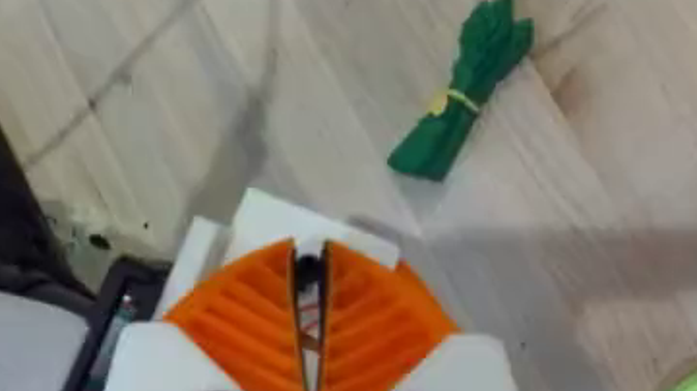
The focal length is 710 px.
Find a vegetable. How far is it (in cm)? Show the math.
Pixel: (461, 90)
Opposite edges: (404, 175), (514, 9)
Apparent size = √((514 − 404)² + (175 − 9)²) = 199 px
Physical size ≈ 9.6 cm
Depth = focal length × physical size / apparent size = 710 × 9.6 / 199 = 34.3 cm
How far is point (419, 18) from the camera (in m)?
0.382
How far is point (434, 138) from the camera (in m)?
0.357
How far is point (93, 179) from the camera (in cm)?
42.7
